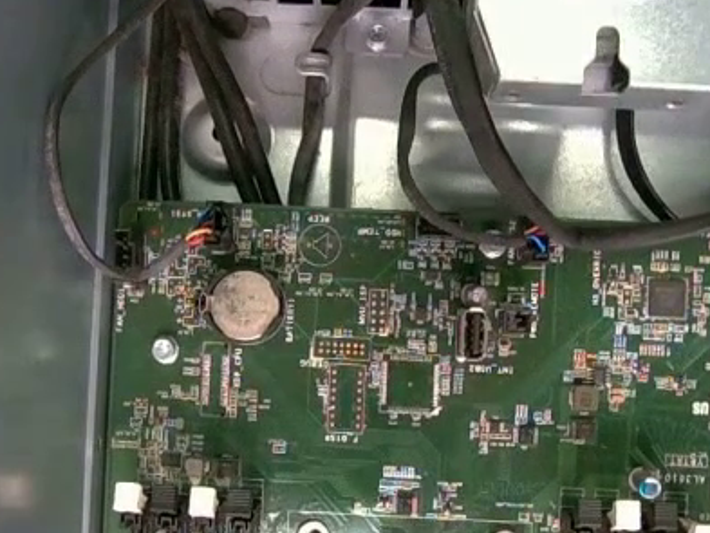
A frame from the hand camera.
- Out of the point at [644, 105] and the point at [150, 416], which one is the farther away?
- the point at [150, 416]
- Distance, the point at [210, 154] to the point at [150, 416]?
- about 84 millimeters
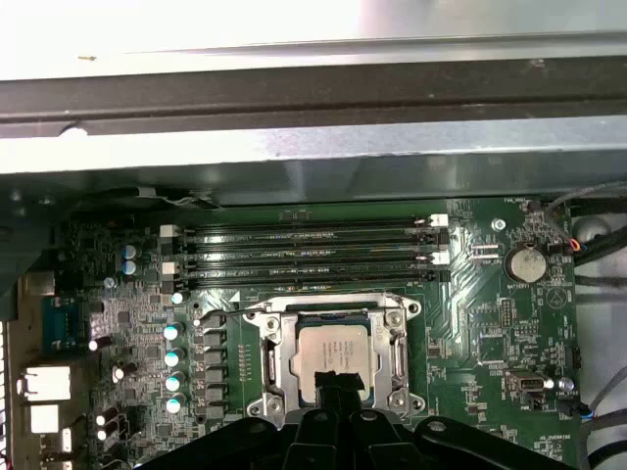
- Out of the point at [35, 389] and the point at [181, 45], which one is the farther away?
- the point at [181, 45]
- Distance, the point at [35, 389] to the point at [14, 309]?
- about 42 millimeters
